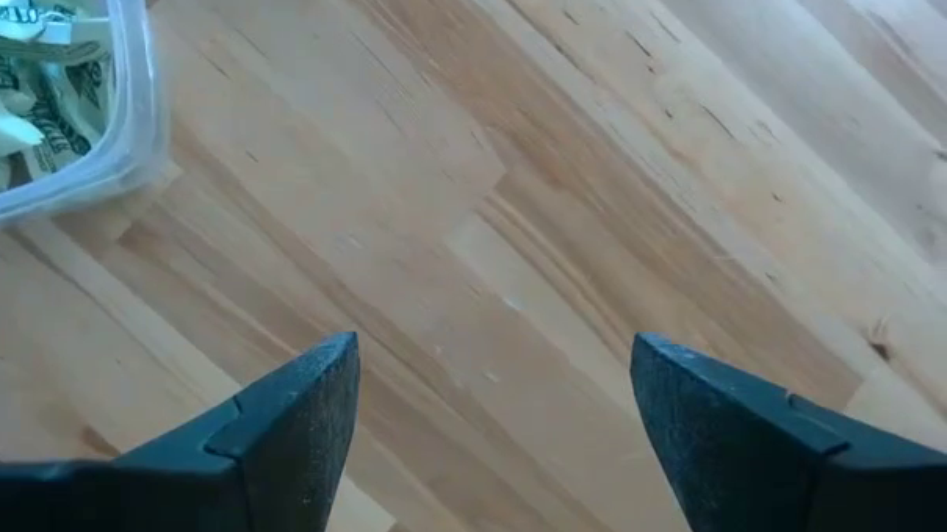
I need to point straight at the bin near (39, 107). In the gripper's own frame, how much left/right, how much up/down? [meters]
To center the bin near (39, 107) on the tool axis, the gripper moves 0.149m to the left and 0.045m up.
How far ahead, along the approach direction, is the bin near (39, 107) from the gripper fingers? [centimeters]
The approach-axis offset between the TCP and the bin near (39, 107) is 8.0cm.
